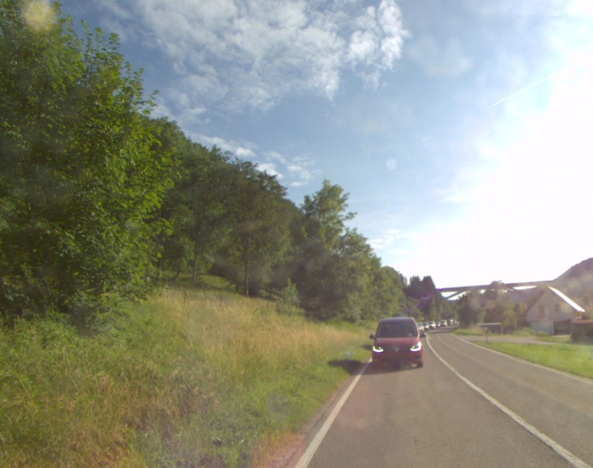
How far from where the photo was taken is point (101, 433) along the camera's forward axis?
19.7 feet

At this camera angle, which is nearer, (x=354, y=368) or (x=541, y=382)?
(x=541, y=382)

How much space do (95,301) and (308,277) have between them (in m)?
27.7

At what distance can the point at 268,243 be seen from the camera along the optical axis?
6457 centimetres

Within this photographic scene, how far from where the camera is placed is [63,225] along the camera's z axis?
1099cm

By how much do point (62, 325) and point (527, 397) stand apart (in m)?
9.94

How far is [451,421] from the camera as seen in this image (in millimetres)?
6696

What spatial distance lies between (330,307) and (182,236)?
29.8 meters

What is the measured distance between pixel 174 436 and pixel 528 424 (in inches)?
204

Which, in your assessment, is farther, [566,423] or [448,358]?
[448,358]

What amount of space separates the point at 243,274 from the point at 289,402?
193 ft

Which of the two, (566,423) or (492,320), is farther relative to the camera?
(492,320)

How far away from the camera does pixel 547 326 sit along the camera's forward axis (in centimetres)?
6333

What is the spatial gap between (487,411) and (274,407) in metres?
3.82

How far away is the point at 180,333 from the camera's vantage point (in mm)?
14588

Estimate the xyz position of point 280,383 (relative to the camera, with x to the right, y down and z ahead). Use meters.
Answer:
(-0.39, 4.03, 12.14)

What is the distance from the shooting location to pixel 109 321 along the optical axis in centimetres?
1112

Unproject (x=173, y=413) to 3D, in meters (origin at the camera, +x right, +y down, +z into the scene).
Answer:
(-1.69, 2.52, 6.47)

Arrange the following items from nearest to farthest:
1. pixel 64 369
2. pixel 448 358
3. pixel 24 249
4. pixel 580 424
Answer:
pixel 580 424, pixel 64 369, pixel 24 249, pixel 448 358

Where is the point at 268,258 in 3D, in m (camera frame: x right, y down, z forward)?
(-3.19, 3.40, 63.34)

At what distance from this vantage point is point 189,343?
1196 centimetres

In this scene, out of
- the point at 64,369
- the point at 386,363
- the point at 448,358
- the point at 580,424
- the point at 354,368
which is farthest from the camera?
the point at 448,358

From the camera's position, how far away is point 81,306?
11.2 meters
